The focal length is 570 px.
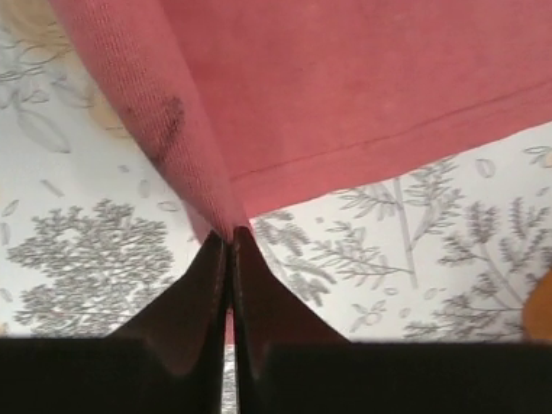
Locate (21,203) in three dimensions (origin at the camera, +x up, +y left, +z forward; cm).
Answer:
(0.1, 9.0, 19.4)

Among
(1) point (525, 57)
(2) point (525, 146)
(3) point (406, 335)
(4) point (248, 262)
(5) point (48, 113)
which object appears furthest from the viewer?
(3) point (406, 335)

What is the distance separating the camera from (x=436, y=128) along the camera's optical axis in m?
0.21

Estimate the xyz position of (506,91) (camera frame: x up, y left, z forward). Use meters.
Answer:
(0.042, -0.084, 0.212)

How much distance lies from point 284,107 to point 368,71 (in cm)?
3.1

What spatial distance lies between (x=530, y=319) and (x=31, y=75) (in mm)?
253

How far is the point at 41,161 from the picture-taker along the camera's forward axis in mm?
186

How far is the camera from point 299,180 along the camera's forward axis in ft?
0.70

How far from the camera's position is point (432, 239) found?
0.25 meters

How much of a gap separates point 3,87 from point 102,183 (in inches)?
1.83

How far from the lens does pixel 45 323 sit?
0.23 metres

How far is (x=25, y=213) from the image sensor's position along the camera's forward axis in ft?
0.65

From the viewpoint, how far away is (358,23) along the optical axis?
182 mm

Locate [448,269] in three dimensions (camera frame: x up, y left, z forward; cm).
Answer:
(-2.8, -7.7, 26.5)

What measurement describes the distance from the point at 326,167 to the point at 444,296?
0.10m

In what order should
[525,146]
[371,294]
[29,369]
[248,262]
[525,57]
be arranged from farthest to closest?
1. [371,294]
2. [525,146]
3. [525,57]
4. [248,262]
5. [29,369]

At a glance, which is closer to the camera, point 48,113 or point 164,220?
point 48,113

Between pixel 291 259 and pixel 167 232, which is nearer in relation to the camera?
pixel 167 232

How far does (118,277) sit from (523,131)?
0.554 feet

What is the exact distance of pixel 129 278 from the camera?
0.23 metres

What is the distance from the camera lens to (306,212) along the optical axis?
226 millimetres

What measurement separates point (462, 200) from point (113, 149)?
0.14 metres

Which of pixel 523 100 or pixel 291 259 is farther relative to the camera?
pixel 291 259
